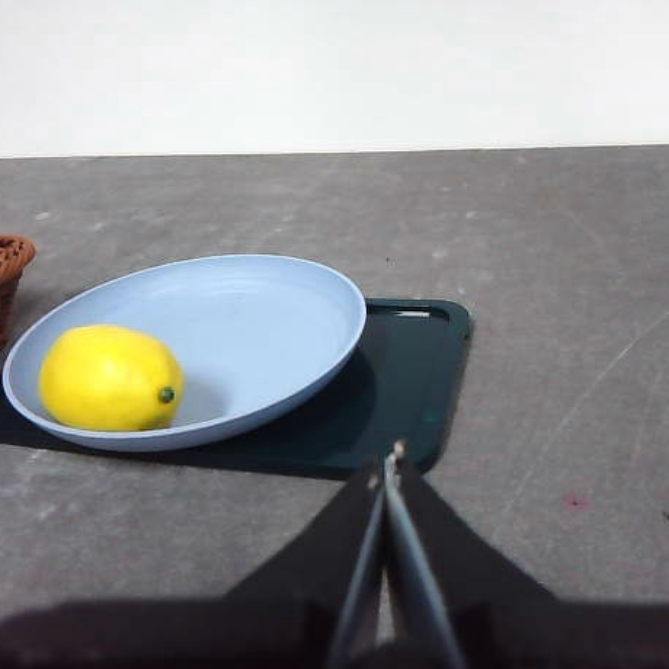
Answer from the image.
Question: Which of the lemon or the black tray is the shorter distance from the camera?
Answer: I'd say the lemon.

Question: How wide does the hand have to open to take the lemon (metres)? Roughly is fine.
Answer: It measures about 0.07 m.

Question: How far does the plate lie from the point of view of this shot (metres)? Roughly is fine.
Answer: It's roughly 0.41 m from the lens.

